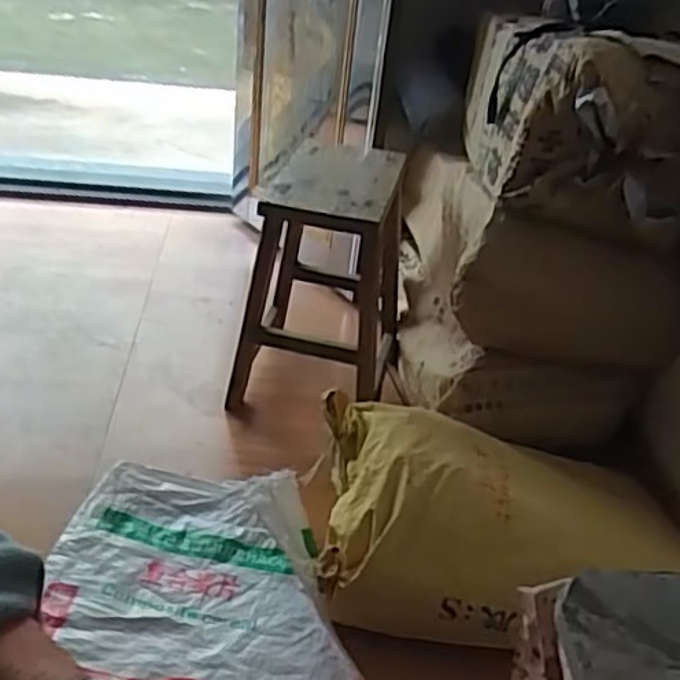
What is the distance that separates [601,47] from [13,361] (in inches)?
58.05

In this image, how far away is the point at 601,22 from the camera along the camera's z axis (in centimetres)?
149.4

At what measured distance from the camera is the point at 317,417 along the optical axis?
188.3 cm

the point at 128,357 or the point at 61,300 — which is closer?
the point at 128,357

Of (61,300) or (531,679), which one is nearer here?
(531,679)

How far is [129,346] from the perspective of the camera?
201.2cm

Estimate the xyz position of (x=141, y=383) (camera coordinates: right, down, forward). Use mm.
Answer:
(-475, 103, 1881)

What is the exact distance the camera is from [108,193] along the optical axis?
280.9 centimetres

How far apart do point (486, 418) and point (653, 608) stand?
3.897 ft

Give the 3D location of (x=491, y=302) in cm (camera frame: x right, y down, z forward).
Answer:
(28.5, -7.1, 153.9)

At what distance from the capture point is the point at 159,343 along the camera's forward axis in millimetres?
2041

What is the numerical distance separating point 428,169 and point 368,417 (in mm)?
808

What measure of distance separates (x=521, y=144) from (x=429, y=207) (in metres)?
0.604

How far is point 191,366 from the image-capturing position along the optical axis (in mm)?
1957

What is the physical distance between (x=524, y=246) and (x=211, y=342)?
88.7cm

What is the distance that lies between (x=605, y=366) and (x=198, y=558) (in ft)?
2.824

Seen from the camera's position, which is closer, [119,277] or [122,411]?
[122,411]

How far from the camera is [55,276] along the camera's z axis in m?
2.330

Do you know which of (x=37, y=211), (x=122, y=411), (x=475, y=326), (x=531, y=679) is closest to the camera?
(x=531, y=679)

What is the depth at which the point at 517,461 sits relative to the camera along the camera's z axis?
143.7 centimetres

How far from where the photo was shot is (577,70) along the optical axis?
1.312 meters

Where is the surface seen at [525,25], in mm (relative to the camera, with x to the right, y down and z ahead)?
(359, -613, 1597)

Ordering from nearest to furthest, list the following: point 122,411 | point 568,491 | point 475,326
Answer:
point 568,491 → point 475,326 → point 122,411
